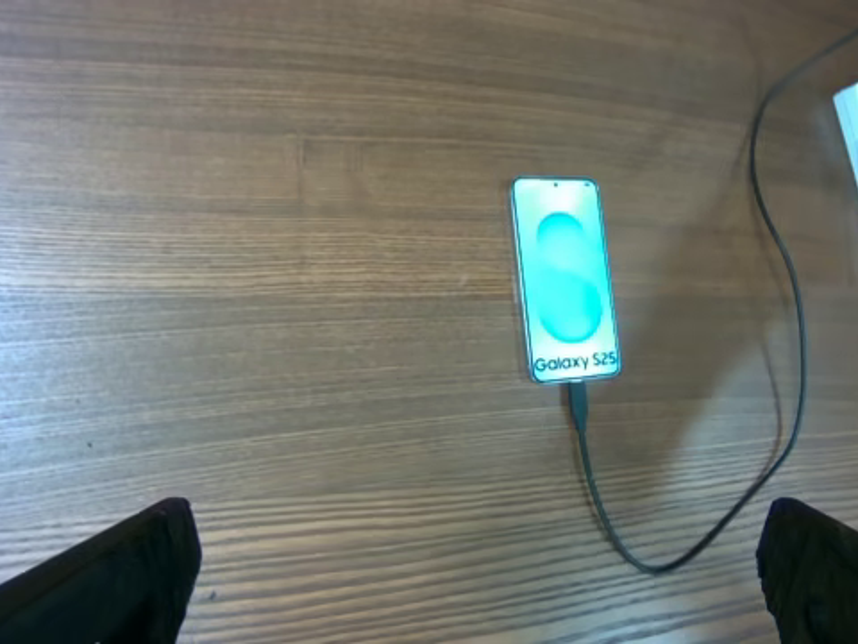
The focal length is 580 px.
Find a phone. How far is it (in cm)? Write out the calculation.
Pixel: (556, 204)
Edge pixels: (553, 177), (576, 380)
Apparent size = √((576 − 553)² + (380 − 177)²) = 204 px
True size ≈ 14.6 cm
Distance = focal length × true size / apparent size = 580 × 14.6 / 204 = 41.5 cm
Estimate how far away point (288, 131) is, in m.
0.37
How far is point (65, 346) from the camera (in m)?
0.31
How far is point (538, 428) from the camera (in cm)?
40.0
